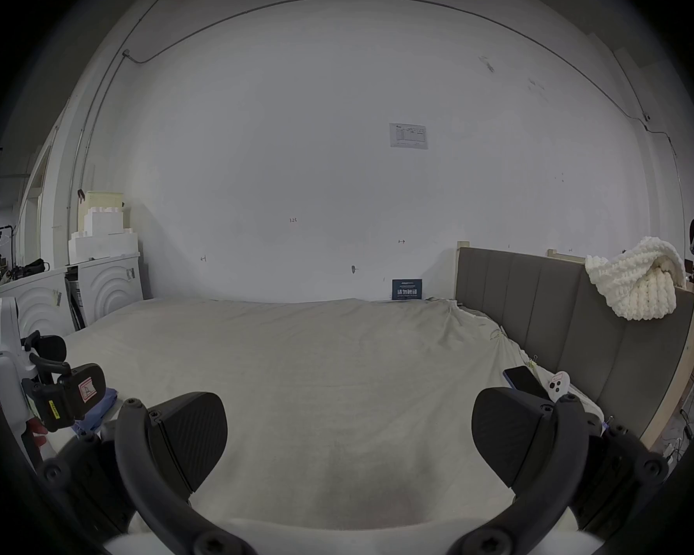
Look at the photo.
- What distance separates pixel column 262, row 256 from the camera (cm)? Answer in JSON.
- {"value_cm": 124.6}
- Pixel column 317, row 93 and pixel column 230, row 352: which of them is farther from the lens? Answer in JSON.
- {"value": "pixel column 317, row 93"}
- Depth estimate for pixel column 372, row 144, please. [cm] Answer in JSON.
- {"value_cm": 111.1}
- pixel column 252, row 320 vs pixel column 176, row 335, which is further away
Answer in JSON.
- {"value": "pixel column 252, row 320"}
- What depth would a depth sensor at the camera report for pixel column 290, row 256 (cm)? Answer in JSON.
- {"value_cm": 124.0}
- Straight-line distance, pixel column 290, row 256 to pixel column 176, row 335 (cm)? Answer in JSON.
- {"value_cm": 74.0}
